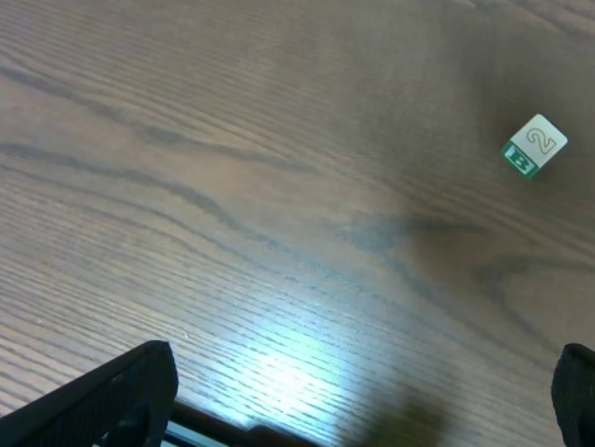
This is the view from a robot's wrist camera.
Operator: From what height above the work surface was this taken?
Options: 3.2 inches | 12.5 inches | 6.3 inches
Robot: 12.5 inches
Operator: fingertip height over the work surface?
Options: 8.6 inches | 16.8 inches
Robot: 8.6 inches
